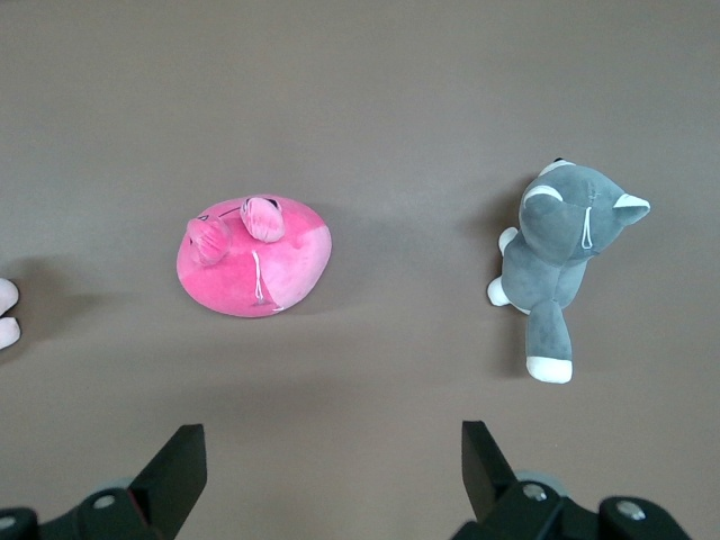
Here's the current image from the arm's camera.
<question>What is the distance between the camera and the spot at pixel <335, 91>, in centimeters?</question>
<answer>Approx. 61.0 centimeters.</answer>
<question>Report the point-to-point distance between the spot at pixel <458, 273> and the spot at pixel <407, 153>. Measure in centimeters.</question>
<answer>Approx. 18.5 centimeters.</answer>
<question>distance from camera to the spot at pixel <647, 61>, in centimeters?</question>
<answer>Approx. 60.9 centimeters.</answer>
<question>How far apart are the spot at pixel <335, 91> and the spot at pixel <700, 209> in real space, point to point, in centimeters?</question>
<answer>Approx. 54.6 centimeters.</answer>
